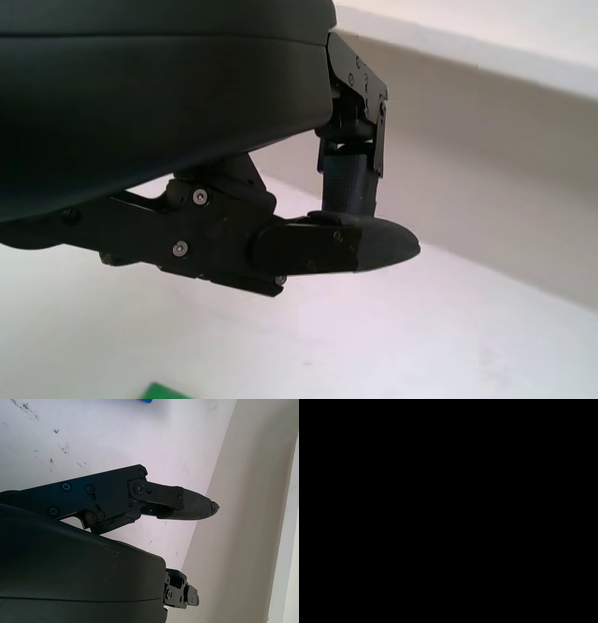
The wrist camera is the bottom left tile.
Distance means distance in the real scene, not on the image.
d(the point at x=159, y=538, the point at x=95, y=426): 27 cm.
the point at x=163, y=423 to the point at x=94, y=429 depth separation: 12 cm.
3D dist the point at x=94, y=429 to the point at x=104, y=511: 19 cm.
